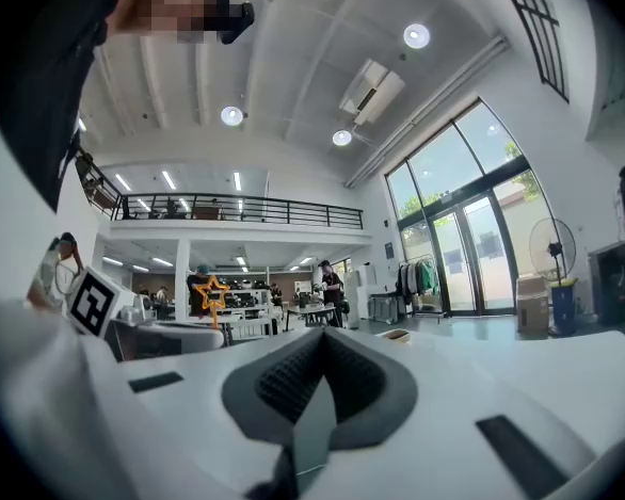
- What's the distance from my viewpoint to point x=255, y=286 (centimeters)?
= 399.6
